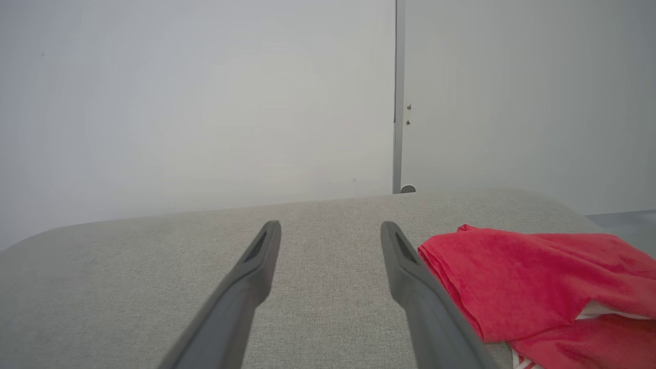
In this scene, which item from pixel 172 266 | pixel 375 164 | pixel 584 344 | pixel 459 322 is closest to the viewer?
pixel 459 322

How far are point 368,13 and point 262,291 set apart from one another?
2.042 feet

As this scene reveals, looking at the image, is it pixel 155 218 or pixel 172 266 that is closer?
pixel 172 266

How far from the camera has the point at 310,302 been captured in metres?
0.263

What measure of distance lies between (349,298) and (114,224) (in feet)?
1.737

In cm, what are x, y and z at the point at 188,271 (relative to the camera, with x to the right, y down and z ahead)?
(-18.0, 8.6, 32.4)

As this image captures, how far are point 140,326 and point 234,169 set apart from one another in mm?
467

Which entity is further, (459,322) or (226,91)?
(226,91)

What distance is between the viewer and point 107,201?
2.339ft

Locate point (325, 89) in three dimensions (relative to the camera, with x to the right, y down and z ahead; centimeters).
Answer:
(-0.5, -26.6, 58.6)

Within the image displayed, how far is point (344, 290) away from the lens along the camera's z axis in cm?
27.1

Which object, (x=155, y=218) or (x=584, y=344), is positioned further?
(x=155, y=218)

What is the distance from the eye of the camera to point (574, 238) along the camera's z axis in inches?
10.21

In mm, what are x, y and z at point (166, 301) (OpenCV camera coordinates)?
(-183, 110, 283)

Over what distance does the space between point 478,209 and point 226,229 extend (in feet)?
1.328

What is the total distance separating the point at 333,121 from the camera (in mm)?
615

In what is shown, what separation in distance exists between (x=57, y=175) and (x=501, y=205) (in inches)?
42.56

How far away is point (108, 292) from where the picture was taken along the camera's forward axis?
1.008ft

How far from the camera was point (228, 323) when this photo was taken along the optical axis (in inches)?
2.54

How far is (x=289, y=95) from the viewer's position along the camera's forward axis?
59.2 cm

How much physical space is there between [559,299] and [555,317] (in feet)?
0.056

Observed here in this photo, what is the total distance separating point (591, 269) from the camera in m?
0.204

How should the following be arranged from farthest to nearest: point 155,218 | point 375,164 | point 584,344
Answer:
point 375,164, point 155,218, point 584,344
